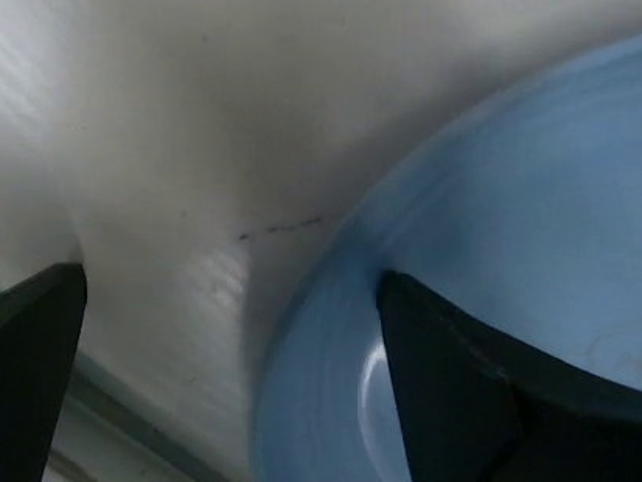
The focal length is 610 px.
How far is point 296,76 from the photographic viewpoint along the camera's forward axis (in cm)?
13.3

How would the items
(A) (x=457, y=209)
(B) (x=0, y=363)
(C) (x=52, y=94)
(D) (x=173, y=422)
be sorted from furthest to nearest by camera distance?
(D) (x=173, y=422)
(A) (x=457, y=209)
(C) (x=52, y=94)
(B) (x=0, y=363)

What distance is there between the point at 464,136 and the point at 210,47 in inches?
2.30

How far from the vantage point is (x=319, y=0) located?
126 millimetres

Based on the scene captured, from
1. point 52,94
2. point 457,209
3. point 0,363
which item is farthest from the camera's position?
point 457,209

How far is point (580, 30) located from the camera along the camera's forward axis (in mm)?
137

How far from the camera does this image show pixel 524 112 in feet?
0.445

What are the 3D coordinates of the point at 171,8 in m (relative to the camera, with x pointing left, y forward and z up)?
(0.031, 0.123, 0.049)

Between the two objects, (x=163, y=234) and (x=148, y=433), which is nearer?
(x=163, y=234)

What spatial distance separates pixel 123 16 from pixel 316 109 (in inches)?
1.82

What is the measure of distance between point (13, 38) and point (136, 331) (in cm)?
7.8

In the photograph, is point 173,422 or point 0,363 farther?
point 173,422

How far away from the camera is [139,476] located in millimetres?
187

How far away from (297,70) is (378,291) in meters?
0.057

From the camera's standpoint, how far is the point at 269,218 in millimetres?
148

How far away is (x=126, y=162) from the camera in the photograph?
13.7 centimetres

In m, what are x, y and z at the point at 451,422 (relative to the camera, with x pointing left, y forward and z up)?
(-0.020, 0.099, -0.028)

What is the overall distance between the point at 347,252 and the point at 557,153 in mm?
53

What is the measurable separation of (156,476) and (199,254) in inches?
3.21

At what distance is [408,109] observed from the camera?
0.140m

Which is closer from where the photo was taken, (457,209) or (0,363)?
(0,363)

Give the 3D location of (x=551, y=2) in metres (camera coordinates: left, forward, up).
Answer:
(-0.049, 0.134, 0.051)

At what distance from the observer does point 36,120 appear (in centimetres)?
12.9
